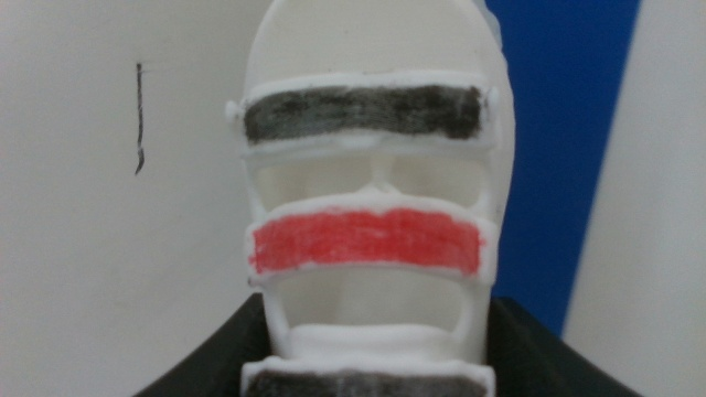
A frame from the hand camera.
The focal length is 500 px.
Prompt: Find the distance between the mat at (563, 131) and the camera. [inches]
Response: 7.0

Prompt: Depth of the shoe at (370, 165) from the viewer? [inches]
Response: 3.3

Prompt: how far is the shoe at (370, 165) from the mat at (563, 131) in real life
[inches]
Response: 4.7

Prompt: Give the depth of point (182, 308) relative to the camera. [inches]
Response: 7.8

